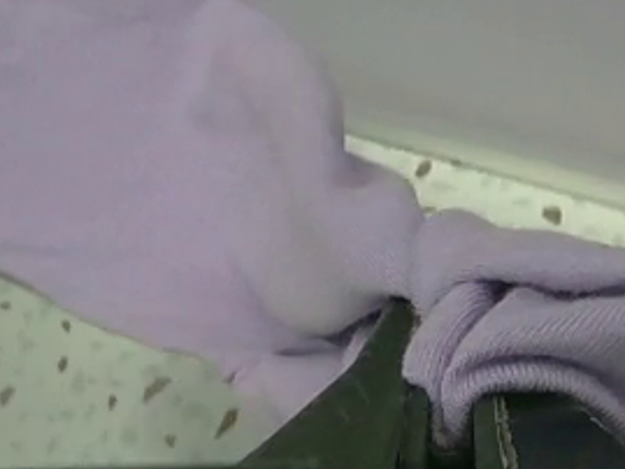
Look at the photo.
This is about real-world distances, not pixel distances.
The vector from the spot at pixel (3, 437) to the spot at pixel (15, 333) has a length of 9.9 centimeters.
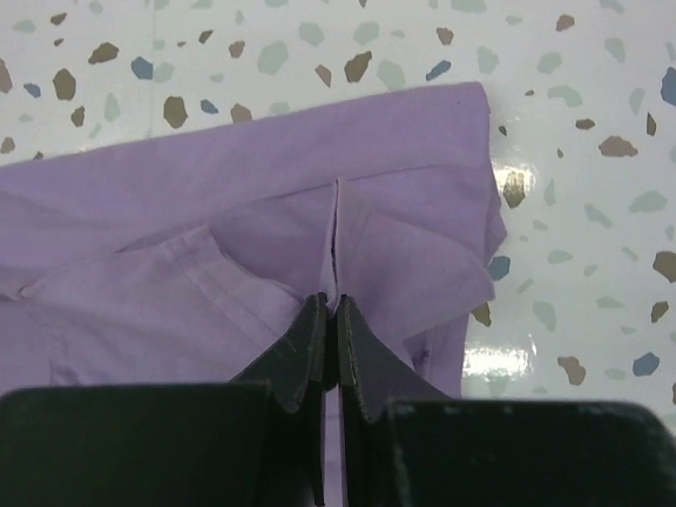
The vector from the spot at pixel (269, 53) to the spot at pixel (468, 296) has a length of 17.9 centimeters.
